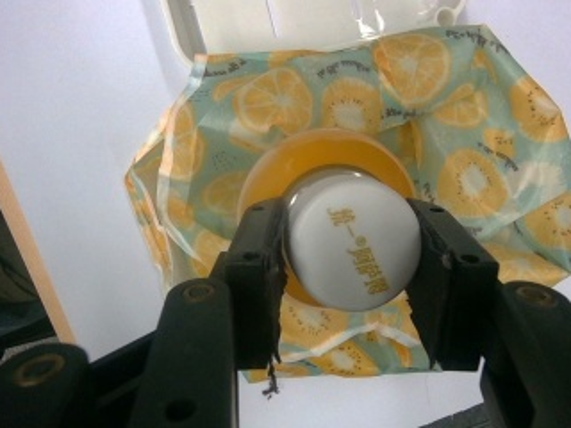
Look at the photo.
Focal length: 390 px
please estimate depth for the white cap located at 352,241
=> Roughly 9 centimetres
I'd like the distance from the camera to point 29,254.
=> Roughly 31 centimetres
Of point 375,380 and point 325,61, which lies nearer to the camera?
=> Point 325,61
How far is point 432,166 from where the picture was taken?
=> Roughly 26 centimetres
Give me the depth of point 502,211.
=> Roughly 24 centimetres
